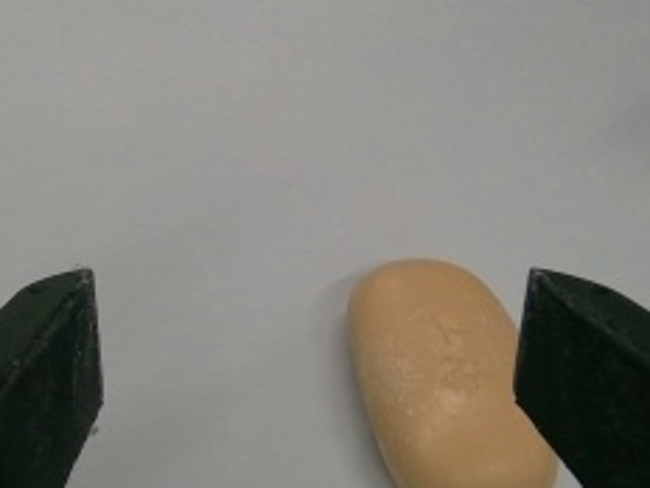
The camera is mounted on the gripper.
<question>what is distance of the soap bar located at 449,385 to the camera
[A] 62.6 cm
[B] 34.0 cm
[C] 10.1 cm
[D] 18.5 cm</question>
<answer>D</answer>
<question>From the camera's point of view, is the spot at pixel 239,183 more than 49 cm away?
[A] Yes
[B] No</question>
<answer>B</answer>
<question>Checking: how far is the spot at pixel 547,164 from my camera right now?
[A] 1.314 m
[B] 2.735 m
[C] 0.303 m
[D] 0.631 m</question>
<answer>C</answer>
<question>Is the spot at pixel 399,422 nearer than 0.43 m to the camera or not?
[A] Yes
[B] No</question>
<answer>A</answer>
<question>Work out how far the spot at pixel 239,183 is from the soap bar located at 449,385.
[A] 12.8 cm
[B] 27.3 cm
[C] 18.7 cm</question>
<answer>A</answer>
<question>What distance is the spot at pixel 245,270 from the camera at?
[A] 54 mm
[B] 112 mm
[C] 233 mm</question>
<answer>C</answer>
